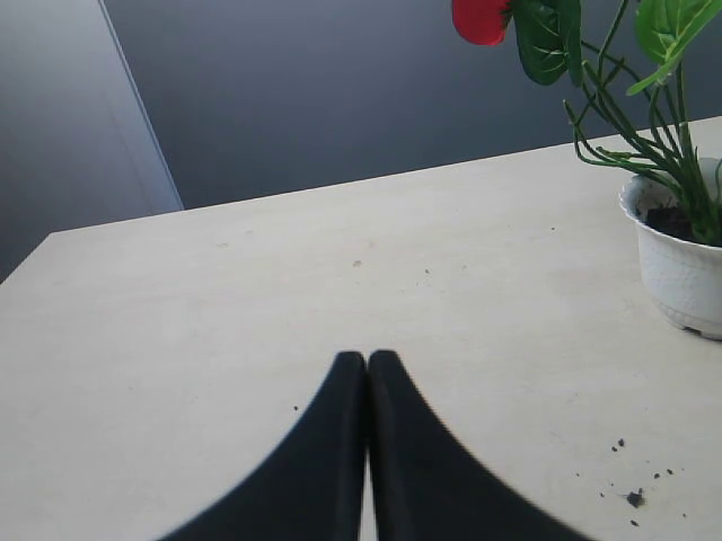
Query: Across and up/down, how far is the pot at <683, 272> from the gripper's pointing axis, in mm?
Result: 210 to the right / 73 down
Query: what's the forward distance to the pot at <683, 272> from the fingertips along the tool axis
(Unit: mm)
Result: 237
